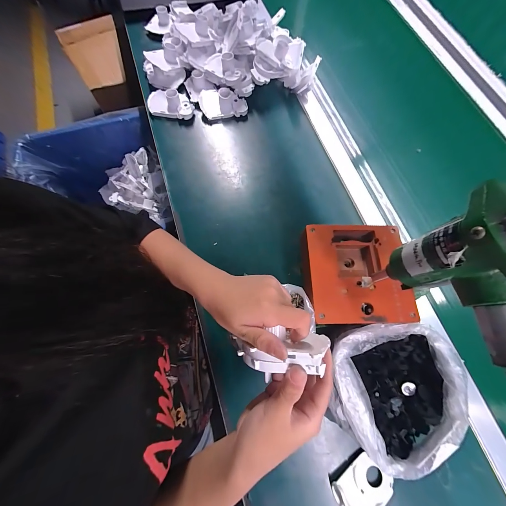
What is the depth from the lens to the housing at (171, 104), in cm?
49.8
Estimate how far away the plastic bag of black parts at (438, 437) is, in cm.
32.2
